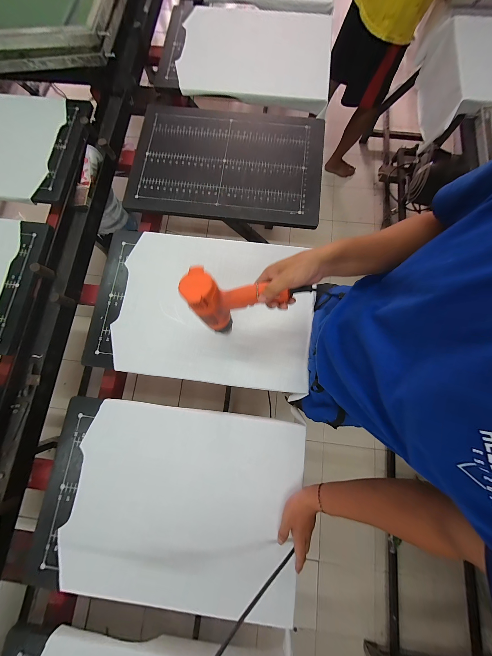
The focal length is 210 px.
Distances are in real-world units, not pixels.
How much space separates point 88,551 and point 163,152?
3.618ft

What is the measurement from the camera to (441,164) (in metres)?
1.198

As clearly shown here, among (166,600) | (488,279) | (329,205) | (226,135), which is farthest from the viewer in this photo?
(329,205)

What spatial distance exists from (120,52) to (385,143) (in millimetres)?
1998

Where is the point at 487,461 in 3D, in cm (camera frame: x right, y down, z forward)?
(18.1, 10.1, 15.9)

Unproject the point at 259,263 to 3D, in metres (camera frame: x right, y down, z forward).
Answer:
(0.040, -0.189, 0.620)

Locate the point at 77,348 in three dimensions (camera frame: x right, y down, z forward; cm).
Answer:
(-119.4, 14.5, 150.1)

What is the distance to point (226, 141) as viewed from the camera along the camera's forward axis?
0.708 m

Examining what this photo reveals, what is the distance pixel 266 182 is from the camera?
692 mm

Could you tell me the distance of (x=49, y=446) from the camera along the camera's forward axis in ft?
4.179

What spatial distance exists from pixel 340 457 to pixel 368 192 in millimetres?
2015

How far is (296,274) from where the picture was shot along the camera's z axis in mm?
328

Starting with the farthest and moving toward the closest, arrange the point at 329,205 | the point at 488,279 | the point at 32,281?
the point at 329,205
the point at 32,281
the point at 488,279

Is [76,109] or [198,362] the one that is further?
[76,109]

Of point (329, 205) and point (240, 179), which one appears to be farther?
point (329, 205)

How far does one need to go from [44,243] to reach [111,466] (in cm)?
64.8

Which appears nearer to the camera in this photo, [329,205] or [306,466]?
[306,466]

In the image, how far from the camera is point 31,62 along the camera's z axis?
707 millimetres

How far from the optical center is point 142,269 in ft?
2.003

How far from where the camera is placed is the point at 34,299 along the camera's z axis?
60.3 cm

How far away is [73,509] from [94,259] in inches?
64.38

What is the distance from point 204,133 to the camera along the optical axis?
0.705 metres

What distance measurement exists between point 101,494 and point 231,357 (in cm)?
43.5
